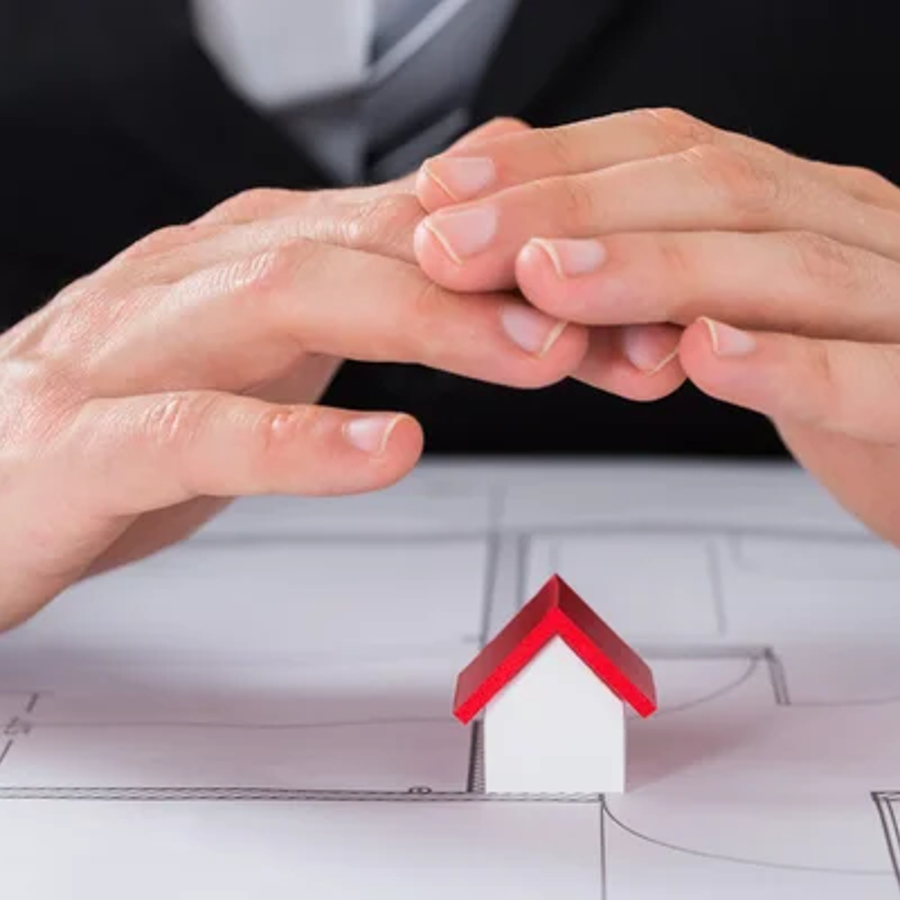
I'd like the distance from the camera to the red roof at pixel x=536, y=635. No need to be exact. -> About 508 mm
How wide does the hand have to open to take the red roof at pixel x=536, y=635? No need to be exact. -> About 36 mm
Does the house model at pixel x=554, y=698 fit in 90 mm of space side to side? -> Yes
